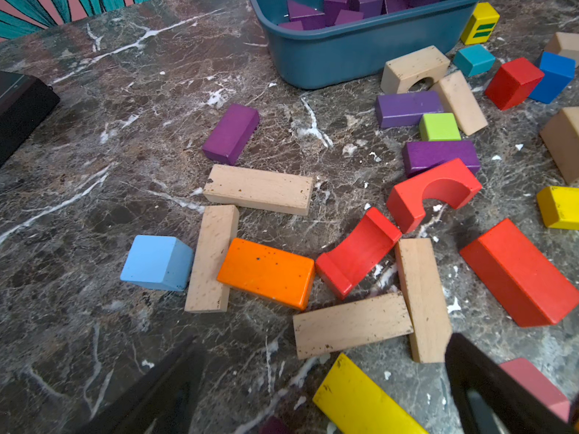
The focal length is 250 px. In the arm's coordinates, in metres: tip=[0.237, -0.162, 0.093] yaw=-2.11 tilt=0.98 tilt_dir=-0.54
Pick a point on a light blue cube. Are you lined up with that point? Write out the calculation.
Light blue cube: pixel (159, 261)
Going straight down, the gripper lands at: (324, 350)
Gap right in the image ≈ -0.110 m
Gap up in the image ≈ 0.049 m
Image right, in the arm's axes = (cos(yaw), sin(yaw)) = (cos(-2.11), sin(-2.11)) = (-0.513, -0.858)
Image up, in the arm's axes = (-sin(yaw), cos(yaw)) = (0.858, -0.513)
Move = gap right × image right + gap up × image up = -0.110 × (-0.513, -0.858) + 0.049 × (0.858, -0.513) = (0.098, 0.069) m
Goal = tip + move = (0.237, -0.162) + (0.098, 0.069) = (0.335, -0.093) m
Length of the move = √(0.098² + 0.069²) = 0.120 m
Lined up (within 0.02 m)? 0.120 ≥ 0.02, so no
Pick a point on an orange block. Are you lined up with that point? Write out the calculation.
Orange block: pixel (259, 269)
Going straight down, the gripper lands at: (324, 350)
Gap right in the image ≈ -0.042 m
Gap up in the image ≈ 0.043 m
Image right, in the arm's axes = (cos(yaw), sin(yaw)) = (cos(-2.11), sin(-2.11)) = (-0.513, -0.858)
Image up, in the arm's axes = (-sin(yaw), cos(yaw)) = (0.858, -0.513)
Move = gap right × image right + gap up × image up = -0.042 × (-0.513, -0.858) + 0.043 × (0.858, -0.513) = (0.058, 0.014) m
Goal = tip + move = (0.237, -0.162) + (0.058, 0.014) = (0.295, -0.148) m
Length of the move = √(0.058² + 0.014²) = 0.060 m
Lined up (within 0.02 m)? 0.060 ≥ 0.02, so no
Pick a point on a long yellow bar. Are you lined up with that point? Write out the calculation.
Long yellow bar: pixel (573, 209)
Going straight down, the gripper lands at: (324, 350)
Gap right in the image ≈ 0.193 m
Gap up in the image ≈ 0.088 m
Image right, in the arm's axes = (cos(yaw), sin(yaw)) = (cos(-2.11), sin(-2.11)) = (-0.513, -0.858)
Image up, in the arm's axes = (-sin(yaw), cos(yaw)) = (0.858, -0.513)
Move = gap right × image right + gap up × image up = 0.193 × (-0.513, -0.858) + 0.088 × (0.858, -0.513) = (-0.024, -0.211) m
Goal = tip + move = (0.237, -0.162) + (-0.024, -0.211) = (0.213, -0.373) m
Length of the move = √((-0.024)² + (-0.211)²) = 0.212 m
Lined up (within 0.02 m)? 0.212 ≥ 0.02, so no
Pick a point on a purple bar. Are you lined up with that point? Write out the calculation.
Purple bar: pixel (223, 148)
Going straight down, the gripper lands at: (324, 350)
Gap right in the image ≈ -0.092 m
Gap up in the image ≈ 0.151 m
Image right, in the arm's axes = (cos(yaw), sin(yaw)) = (cos(-2.11), sin(-2.11)) = (-0.513, -0.858)
Image up, in the arm's axes = (-sin(yaw), cos(yaw)) = (0.858, -0.513)
Move = gap right × image right + gap up × image up = -0.092 × (-0.513, -0.858) + 0.151 × (0.858, -0.513) = (0.177, 0.001) m
Goal = tip + move = (0.237, -0.162) + (0.177, 0.001) = (0.414, -0.161) m
Length of the move = √(0.177² + 0.001²) = 0.177 m
Lined up (within 0.02 m)? 0.177 ≥ 0.02, so no
